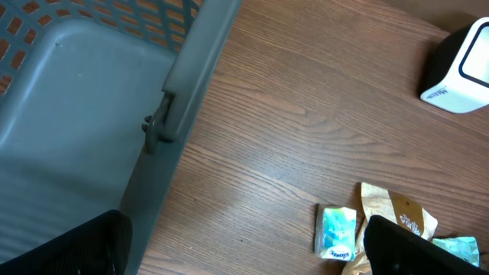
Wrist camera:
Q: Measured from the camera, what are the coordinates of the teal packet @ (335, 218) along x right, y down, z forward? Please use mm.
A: (128, 115, 355)
